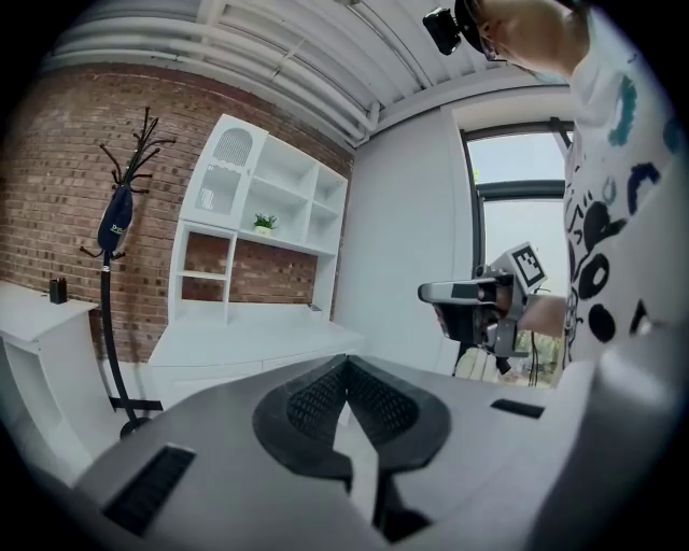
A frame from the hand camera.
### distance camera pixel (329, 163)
Judging by eye, pixel (329, 163) is 1.50 m from the camera.

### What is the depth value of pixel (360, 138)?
Relative to the camera, pixel (360, 138) sits at a depth of 1.38 m.

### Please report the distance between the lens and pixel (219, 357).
Seen from the camera, pixel (219, 357) lies at a depth of 0.46 m.

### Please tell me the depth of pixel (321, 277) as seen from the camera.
From where the picture was taken, pixel (321, 277) is about 1.34 m away.

